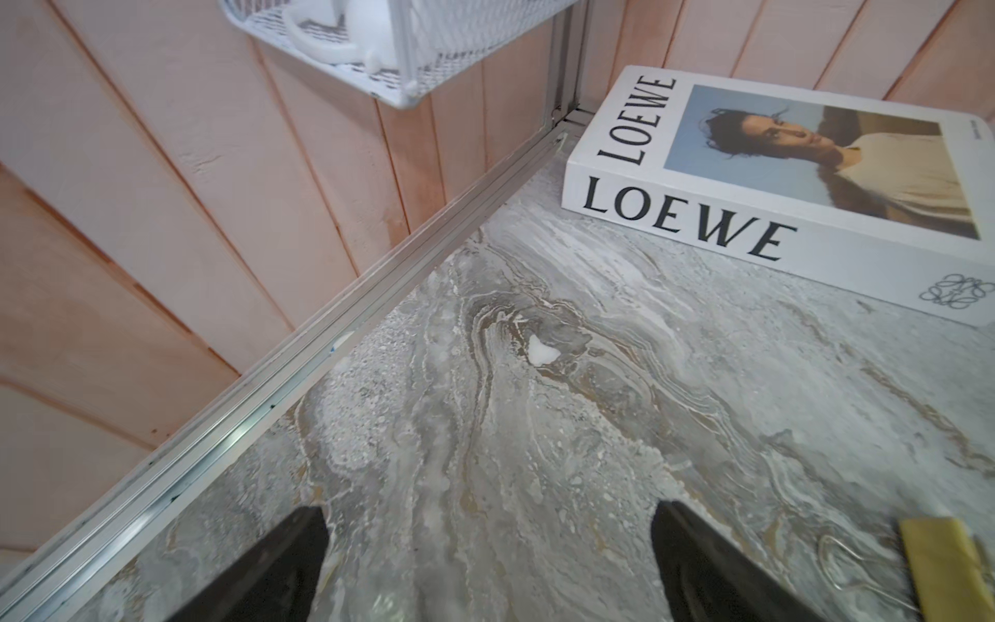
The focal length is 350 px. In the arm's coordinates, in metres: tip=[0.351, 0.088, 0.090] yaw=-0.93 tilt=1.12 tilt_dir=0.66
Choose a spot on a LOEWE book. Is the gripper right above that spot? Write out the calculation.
LOEWE book: pixel (781, 215)
Where the gripper would land: (494, 551)
Offset right in the image: about 0.181 m
Offset up in the image: about 0.161 m
Image right, in the arm's axes = (cos(yaw), sin(yaw)) = (cos(-0.93), sin(-0.93)) = (0.598, -0.802)
Image up, in the arm's axes = (-sin(yaw), cos(yaw)) = (0.802, 0.598)
Move = offset right * image right + offset up * image up = 0.181 * (0.598, -0.802) + 0.161 * (0.802, 0.598) = (0.237, -0.049) m
New position = tip + move = (0.351, 0.088) + (0.237, -0.049) = (0.588, 0.039) m
Length of the move = sqrt(0.237^2 + (-0.049)^2) = 0.242 m
Lined up (within 0.02 m)? 0.242 >= 0.02, so no
